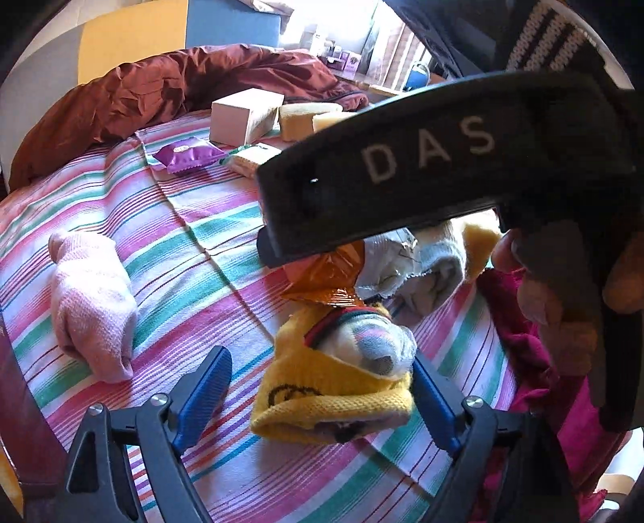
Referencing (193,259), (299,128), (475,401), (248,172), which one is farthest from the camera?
(299,128)

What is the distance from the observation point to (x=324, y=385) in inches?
3.20

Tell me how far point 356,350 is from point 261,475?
86 mm

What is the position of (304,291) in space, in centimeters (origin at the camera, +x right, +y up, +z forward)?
(-0.5, -0.5, 11.2)

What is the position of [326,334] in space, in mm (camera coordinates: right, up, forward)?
(4, -20, 90)

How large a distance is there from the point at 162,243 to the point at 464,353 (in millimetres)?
242

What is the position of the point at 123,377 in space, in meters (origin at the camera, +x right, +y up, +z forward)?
(-0.106, -0.053, 0.098)

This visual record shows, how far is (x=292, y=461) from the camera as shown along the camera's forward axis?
0.102m

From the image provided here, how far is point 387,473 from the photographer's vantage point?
0.344 feet

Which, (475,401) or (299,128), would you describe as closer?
(475,401)

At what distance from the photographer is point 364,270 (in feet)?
0.392

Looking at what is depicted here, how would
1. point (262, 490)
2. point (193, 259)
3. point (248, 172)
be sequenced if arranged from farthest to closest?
point (248, 172) → point (193, 259) → point (262, 490)

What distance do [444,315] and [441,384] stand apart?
11.1 centimetres

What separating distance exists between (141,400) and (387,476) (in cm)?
14.2

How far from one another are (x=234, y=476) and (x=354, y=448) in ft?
0.215

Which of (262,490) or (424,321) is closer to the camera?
(262,490)

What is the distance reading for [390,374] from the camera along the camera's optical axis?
7.8 centimetres

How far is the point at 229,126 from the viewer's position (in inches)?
9.56

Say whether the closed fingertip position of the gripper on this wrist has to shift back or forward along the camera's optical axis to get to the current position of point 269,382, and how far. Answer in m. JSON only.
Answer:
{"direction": "back", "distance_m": 0.039}

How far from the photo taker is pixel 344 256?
113 millimetres

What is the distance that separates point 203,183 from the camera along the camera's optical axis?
200 mm

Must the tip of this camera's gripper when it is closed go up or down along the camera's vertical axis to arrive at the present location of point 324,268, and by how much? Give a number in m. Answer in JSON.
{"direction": "up", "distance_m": 0.041}

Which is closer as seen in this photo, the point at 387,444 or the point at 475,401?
the point at 475,401

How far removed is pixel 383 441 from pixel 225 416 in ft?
0.288

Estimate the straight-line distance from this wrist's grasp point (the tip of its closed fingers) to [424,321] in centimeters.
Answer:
8.9

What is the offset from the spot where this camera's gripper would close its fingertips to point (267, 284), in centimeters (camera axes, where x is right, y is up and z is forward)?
(-3.1, 3.3, 2.6)

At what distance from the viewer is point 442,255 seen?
130mm
